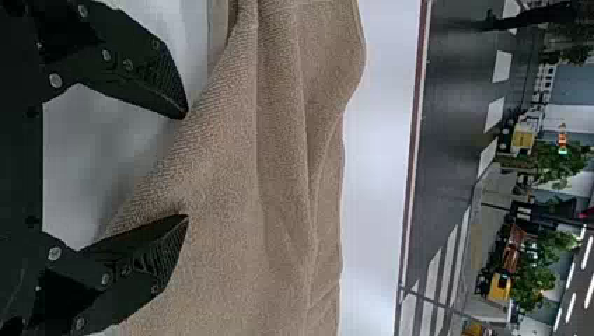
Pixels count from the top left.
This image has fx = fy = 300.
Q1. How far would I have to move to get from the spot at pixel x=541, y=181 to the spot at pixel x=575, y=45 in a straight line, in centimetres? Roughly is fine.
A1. Roughly 698 centimetres.

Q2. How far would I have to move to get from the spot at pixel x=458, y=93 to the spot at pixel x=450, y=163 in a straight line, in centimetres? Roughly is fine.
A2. Roughly 95 centimetres.

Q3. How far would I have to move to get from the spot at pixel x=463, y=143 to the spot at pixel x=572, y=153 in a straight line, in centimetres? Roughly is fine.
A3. Roughly 476 centimetres.

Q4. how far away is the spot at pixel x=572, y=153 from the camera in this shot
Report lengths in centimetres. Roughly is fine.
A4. Roughly 711 centimetres.

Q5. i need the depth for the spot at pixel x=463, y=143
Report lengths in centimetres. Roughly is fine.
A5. Roughly 456 centimetres.

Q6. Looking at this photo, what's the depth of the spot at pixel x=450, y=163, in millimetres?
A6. Roughly 4186 millimetres.

